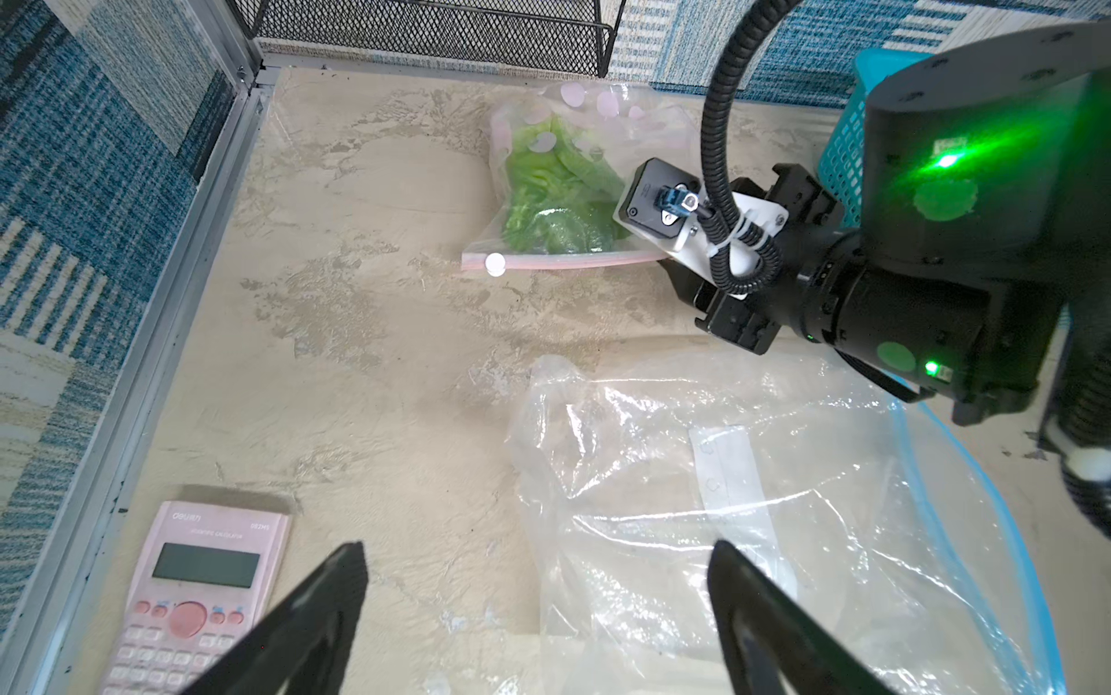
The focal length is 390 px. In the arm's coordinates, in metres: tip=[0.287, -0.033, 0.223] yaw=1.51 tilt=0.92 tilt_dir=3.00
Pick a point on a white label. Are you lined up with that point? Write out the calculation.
White label: pixel (731, 488)
Where the gripper would land if lowered vertically: (508, 543)
Offset right in the picture ≈ 0.176 m
Offset up in the picture ≈ 0.037 m
Picture right, in the arm's axes = (cos(yaw), sin(yaw)) = (cos(1.51), sin(1.51)) = (0.061, 0.998)
Picture up, in the arm's axes = (-sin(yaw), cos(yaw)) = (-0.998, 0.061)
Move = offset right · picture right + offset up · picture up = 0.176 · (0.061, 0.998) + 0.037 · (-0.998, 0.061) = (-0.026, 0.178) m
Goal = tip + move = (0.287, -0.033) + (-0.026, 0.178) = (0.261, 0.145) m
Length of the move = √((-0.026)² + 0.178²) = 0.180 m
Lined up (within 0.02 m)? 0.180 ≥ 0.02, so no
